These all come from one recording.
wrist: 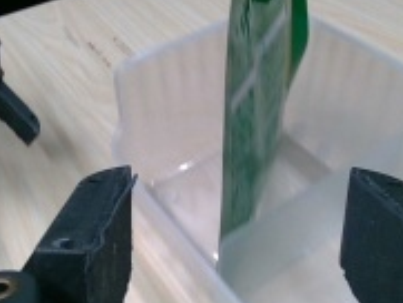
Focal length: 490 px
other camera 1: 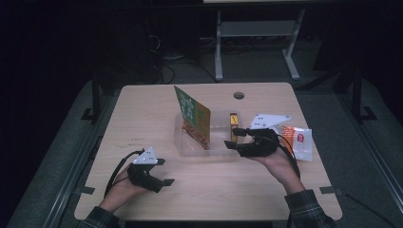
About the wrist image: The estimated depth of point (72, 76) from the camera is 0.43 m.
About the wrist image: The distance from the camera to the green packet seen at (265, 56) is 0.19 m.
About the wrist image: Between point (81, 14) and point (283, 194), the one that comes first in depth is point (283, 194).
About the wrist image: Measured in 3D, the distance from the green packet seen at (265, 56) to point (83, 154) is 0.20 m.
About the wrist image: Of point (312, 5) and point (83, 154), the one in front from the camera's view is point (83, 154).
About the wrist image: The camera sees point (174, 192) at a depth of 0.32 m.
